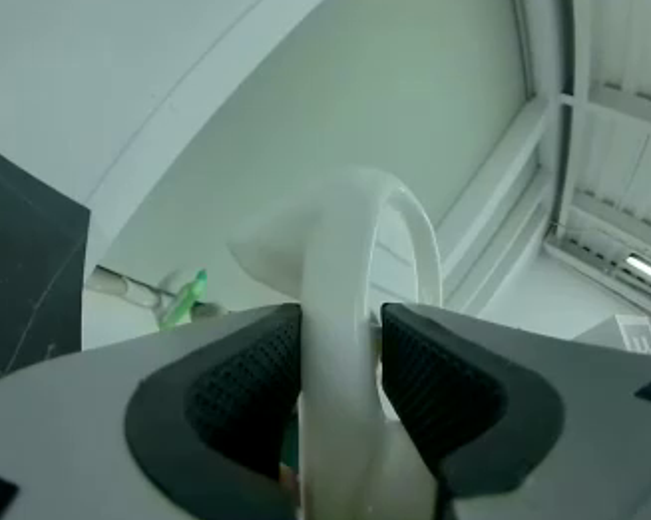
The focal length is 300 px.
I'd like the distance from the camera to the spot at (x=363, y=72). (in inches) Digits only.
32.2
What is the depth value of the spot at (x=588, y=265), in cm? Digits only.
378.6
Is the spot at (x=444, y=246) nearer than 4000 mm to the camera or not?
yep
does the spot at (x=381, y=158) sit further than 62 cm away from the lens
yep
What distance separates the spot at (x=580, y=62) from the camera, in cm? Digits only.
119.2
